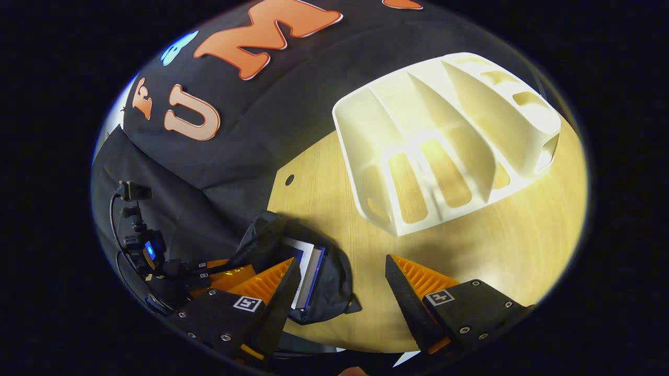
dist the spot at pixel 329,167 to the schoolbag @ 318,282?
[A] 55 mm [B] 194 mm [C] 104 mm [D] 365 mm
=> [D]
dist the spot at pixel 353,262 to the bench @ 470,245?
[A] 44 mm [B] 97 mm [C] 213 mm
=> [C]
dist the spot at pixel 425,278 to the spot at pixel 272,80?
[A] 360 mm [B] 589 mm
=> [B]
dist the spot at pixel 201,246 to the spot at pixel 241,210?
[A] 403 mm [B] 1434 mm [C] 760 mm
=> [A]
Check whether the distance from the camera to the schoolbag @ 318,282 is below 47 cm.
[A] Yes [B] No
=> [A]
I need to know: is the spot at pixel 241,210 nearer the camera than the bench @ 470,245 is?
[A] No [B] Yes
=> [A]
